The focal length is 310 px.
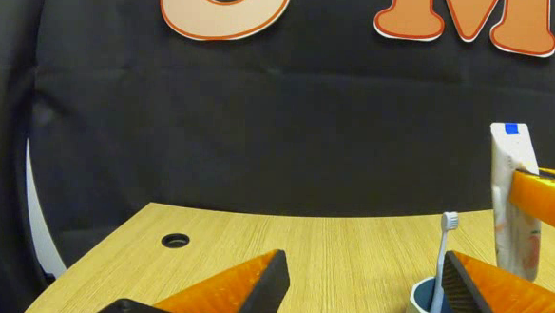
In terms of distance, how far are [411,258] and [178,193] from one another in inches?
19.39

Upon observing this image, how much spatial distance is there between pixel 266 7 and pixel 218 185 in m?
0.405

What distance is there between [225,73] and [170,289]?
0.424 m

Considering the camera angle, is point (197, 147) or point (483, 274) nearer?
point (483, 274)

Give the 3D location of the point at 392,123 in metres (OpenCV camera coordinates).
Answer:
(0.210, -0.069, 0.529)

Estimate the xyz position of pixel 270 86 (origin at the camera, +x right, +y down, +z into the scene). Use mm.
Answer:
(-16, -143, 542)

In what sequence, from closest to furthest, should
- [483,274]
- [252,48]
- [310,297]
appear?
1. [483,274]
2. [310,297]
3. [252,48]

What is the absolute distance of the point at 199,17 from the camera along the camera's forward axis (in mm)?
518

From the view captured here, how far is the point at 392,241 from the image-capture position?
1.620ft

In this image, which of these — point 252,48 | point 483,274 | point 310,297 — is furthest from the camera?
point 252,48

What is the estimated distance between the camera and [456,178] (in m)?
0.549

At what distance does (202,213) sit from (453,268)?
0.584 metres

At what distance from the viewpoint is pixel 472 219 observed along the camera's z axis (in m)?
0.529

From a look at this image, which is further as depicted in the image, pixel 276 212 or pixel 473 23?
pixel 276 212

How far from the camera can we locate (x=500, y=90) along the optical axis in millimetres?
469

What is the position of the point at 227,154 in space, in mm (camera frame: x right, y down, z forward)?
(-100, -3, 602)

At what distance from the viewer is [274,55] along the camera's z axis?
522 mm

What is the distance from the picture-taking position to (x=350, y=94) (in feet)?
1.719

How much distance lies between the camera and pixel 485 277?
99 mm

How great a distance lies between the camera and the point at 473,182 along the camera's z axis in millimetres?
546

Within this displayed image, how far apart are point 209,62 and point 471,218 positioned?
641 millimetres

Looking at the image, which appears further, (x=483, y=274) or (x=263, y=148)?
(x=263, y=148)

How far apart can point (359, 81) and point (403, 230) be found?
1.082ft
